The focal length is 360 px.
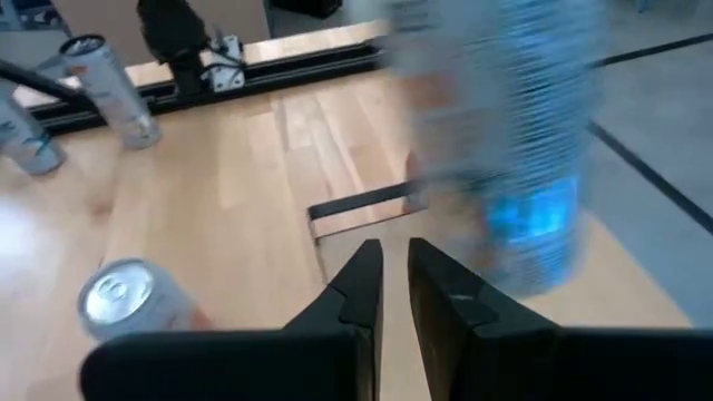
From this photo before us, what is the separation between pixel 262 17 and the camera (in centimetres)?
170.3

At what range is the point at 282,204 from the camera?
0.47 metres

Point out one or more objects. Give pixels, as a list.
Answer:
- shelf (362,215)

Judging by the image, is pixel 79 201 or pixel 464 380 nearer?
pixel 464 380

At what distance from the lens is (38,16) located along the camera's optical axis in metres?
2.27

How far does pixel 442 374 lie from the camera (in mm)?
76

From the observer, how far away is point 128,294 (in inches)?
10.38

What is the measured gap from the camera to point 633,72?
205.7 centimetres

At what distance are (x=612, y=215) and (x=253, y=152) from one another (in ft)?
4.88

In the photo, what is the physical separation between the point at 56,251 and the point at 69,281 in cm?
5.7

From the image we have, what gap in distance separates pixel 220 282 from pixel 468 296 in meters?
0.38

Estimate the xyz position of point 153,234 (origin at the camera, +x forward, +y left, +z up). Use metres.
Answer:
(0.451, 0.258, -0.042)

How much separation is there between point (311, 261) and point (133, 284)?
7.31 inches

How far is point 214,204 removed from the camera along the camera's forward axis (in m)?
0.48

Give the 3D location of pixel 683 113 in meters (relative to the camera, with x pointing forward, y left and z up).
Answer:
(1.818, -1.646, 0.448)

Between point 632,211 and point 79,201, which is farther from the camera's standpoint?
point 632,211

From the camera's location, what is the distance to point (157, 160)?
540 millimetres

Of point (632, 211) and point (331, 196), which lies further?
point (632, 211)
